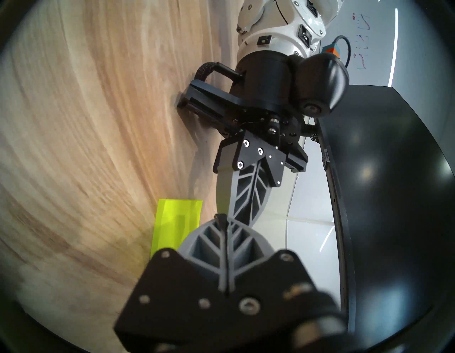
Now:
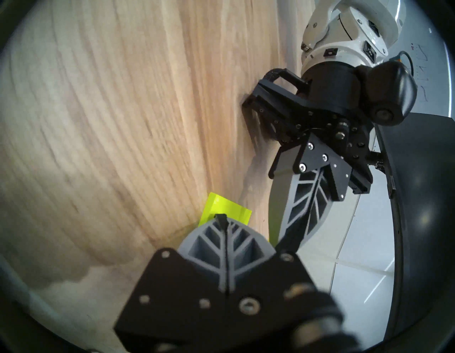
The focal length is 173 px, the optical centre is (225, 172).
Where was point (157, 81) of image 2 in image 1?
[83, 137]
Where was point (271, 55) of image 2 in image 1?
[203, 53]
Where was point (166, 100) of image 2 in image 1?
[96, 152]
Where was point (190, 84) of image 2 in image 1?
[118, 123]
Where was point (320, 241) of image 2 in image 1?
[272, 202]
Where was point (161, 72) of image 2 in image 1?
[85, 126]
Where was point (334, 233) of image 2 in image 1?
[283, 194]
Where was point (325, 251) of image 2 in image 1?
[276, 211]
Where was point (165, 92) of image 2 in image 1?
[94, 144]
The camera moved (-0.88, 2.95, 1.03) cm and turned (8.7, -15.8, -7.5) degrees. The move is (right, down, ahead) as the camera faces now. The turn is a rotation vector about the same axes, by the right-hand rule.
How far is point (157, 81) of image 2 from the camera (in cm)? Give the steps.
Match in image 1: (83, 137)
Lens distortion: too large to triangulate
Estimated depth ≈ 7.1 cm
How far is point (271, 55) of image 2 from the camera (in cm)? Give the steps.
Match in image 1: (203, 53)
Lens distortion: too large to triangulate
Estimated depth ≈ 17.4 cm
